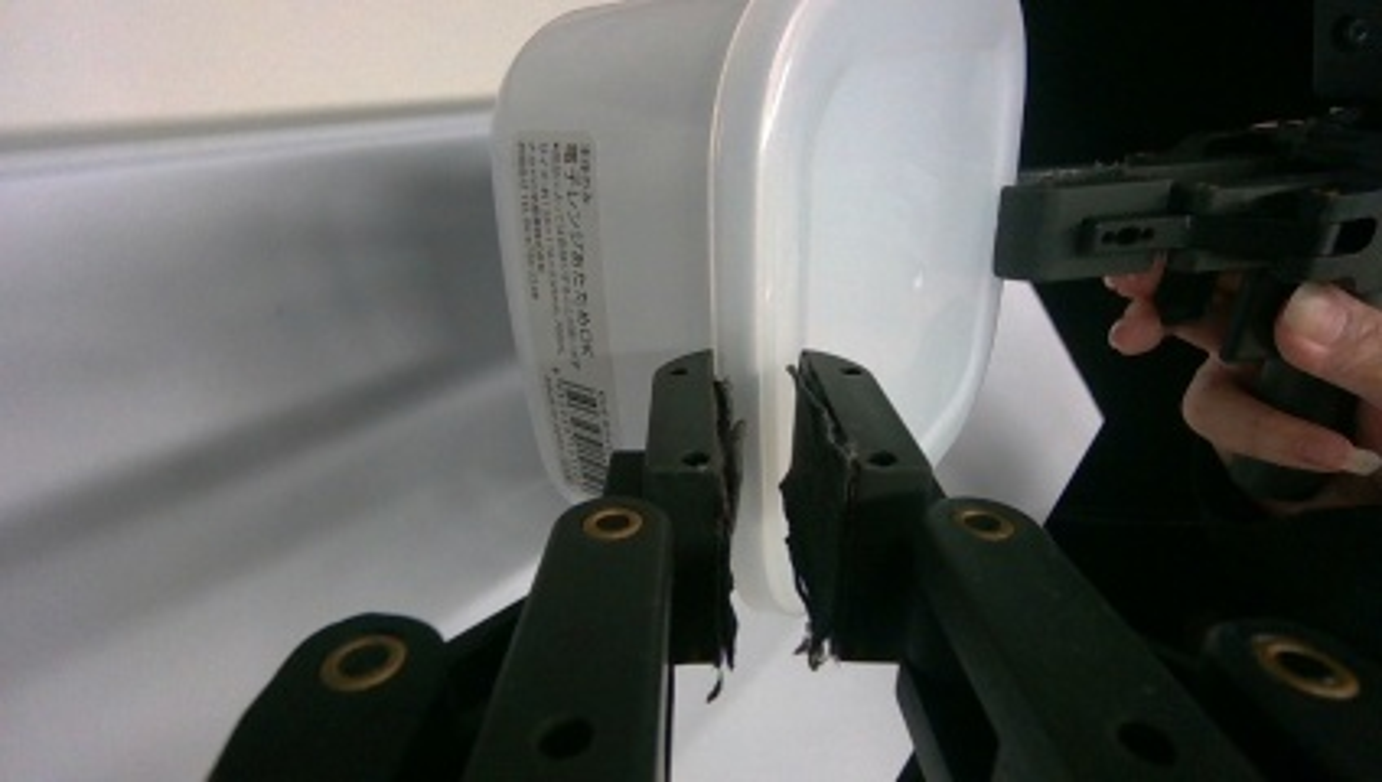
distance from camera to the printed label? No need to be exact. Don't use digits. -> One hundred thirty-three millimetres.
What distance is the container from the camera at? No need to be exact. Don't use digits. -> Ninety-five millimetres.
wondering how long the printed label is
No need to be exact. Don't use digits. -> Seventy-six millimetres.
